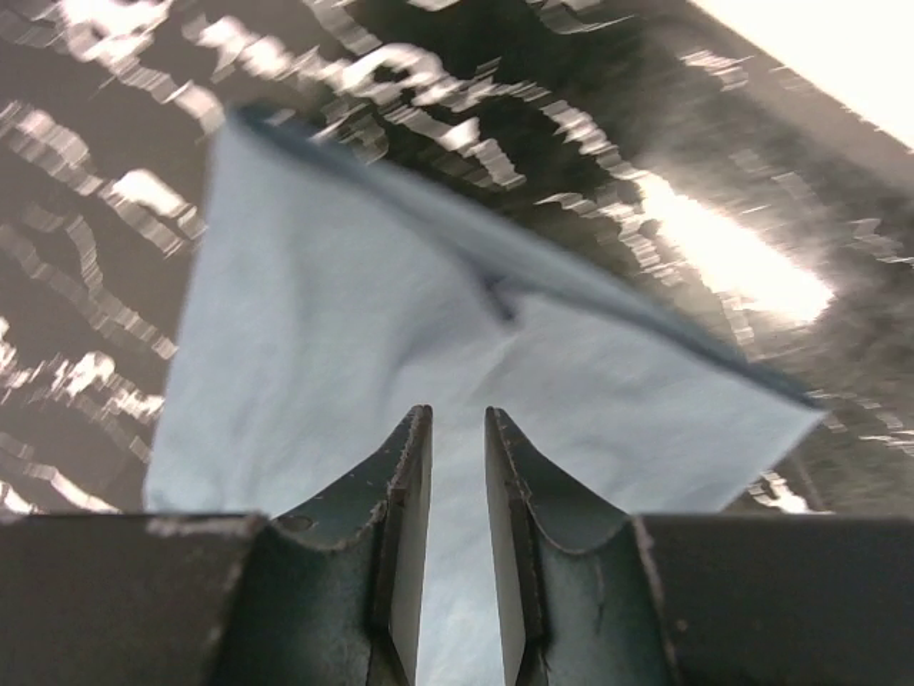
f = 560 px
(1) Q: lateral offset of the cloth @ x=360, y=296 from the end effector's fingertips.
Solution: Close to 0.038 m left.
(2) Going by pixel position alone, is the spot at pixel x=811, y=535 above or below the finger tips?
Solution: In the camera image, the spot at pixel x=811, y=535 is below the finger tips.
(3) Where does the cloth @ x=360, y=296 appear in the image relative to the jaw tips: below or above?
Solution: In the image, the cloth @ x=360, y=296 is above the jaw tips.
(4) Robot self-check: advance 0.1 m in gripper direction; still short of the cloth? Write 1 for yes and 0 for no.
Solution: 0
